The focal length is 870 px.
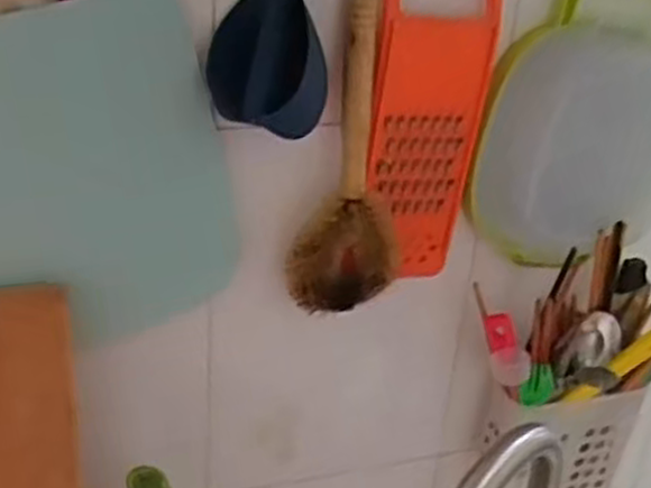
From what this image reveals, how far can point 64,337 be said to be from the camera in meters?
0.556

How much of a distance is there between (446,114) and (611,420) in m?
0.333

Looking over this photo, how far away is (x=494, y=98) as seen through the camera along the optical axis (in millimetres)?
618

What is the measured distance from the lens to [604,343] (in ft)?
2.335

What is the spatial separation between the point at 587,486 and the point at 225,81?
52.7cm

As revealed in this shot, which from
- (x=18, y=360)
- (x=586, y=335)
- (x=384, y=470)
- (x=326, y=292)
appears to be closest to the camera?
(x=18, y=360)

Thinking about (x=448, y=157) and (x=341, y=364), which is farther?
(x=341, y=364)

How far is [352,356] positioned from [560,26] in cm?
43.7

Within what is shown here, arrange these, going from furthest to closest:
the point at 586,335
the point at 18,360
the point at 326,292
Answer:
the point at 586,335 > the point at 326,292 > the point at 18,360

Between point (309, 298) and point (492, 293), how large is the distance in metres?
0.214

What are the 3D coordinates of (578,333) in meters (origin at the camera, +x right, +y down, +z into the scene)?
(0.211, 0.075, 0.718)

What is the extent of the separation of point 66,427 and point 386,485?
44.6cm

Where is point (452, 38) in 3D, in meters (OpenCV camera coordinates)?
(0.086, -0.139, 0.585)

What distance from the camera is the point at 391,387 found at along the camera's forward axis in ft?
3.013

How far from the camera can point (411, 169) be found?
2.072ft

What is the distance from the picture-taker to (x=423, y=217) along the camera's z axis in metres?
0.657

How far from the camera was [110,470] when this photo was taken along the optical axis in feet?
2.142

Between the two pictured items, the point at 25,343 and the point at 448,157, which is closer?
the point at 25,343

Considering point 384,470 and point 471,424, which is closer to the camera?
point 471,424

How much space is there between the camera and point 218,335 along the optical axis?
0.660 metres

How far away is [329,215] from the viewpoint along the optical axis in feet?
1.948

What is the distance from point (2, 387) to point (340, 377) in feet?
1.450

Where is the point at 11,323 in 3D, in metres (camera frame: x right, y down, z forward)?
(-0.195, 0.050, 0.541)
